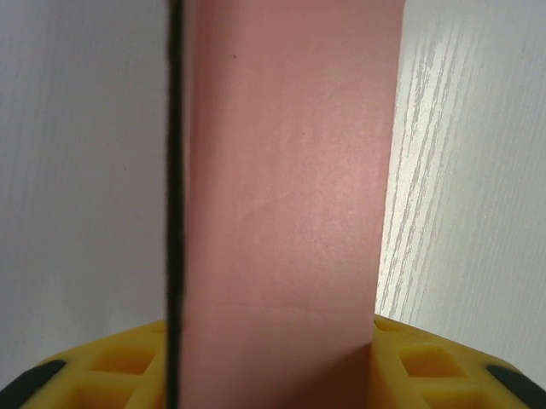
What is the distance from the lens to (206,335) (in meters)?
0.07

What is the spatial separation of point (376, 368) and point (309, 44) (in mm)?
64

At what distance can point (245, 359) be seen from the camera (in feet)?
0.22

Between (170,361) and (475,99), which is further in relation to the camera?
(475,99)

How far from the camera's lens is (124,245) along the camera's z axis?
0.16 meters

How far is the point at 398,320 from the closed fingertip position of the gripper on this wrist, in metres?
0.11

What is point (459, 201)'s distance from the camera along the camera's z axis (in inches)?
6.52

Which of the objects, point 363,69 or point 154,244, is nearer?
point 363,69

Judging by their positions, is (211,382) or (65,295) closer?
(211,382)

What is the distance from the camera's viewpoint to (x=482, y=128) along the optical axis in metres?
0.16

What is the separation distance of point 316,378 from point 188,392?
2.6 centimetres

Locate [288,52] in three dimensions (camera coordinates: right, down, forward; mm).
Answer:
(4, -29, 63)

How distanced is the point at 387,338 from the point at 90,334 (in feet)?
0.51

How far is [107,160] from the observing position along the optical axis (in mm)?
158

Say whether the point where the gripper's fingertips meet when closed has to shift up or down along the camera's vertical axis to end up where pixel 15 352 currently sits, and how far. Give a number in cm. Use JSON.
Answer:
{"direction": "down", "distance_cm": 4.1}

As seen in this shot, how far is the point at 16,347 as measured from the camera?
0.17m

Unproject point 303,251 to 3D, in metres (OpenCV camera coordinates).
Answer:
(0.007, 0.009, 0.067)

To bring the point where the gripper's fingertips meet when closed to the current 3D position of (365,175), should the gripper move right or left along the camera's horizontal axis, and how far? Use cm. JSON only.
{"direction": "right", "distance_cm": 1.7}

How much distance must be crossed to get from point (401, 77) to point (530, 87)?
63 mm

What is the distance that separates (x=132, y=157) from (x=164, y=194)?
0.02m

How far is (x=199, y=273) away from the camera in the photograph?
0.06 metres

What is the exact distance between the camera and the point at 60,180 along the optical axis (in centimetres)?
15.9

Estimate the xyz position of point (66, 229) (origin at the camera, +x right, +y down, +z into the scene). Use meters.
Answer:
(-0.099, 0.012, 0.162)

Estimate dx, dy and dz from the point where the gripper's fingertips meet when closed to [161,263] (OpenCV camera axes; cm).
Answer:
(-5.6, -0.5, 7.2)

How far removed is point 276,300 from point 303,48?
49 millimetres
